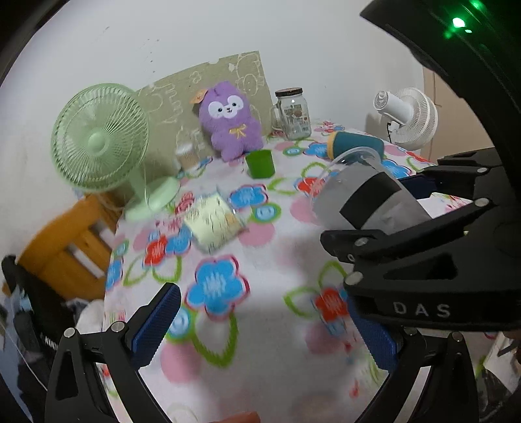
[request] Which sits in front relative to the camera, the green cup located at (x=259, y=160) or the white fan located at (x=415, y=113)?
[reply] The green cup, I think.
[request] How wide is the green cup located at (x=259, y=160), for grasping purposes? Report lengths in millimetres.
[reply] Maybe 48 millimetres.
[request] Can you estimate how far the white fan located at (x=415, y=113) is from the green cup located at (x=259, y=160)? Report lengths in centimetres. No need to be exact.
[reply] Roughly 71 centimetres in a straight line.
